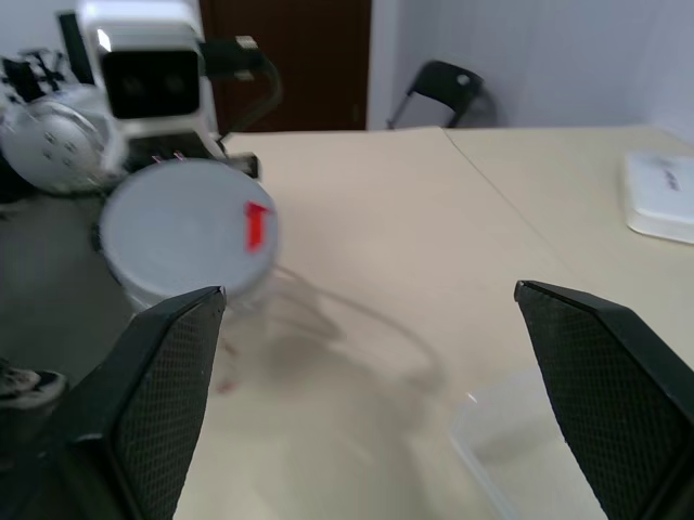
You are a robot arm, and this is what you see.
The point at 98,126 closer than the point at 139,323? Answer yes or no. No.
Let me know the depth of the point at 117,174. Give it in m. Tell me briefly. Roughly 0.214 m.
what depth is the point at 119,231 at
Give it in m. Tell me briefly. Looks like 0.121 m.
